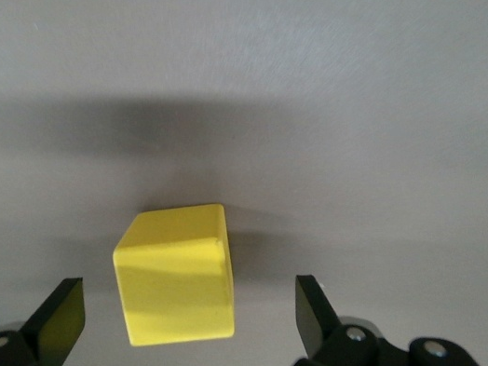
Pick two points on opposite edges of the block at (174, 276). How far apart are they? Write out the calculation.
True span: about 6.4 cm
Endpoints: (166, 210), (182, 342)
Span in the image = sqrt((182 - 166)^2 + (342 - 210)^2) = 133 px
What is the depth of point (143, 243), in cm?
15.9
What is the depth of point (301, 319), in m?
0.14
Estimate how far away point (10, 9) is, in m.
0.18
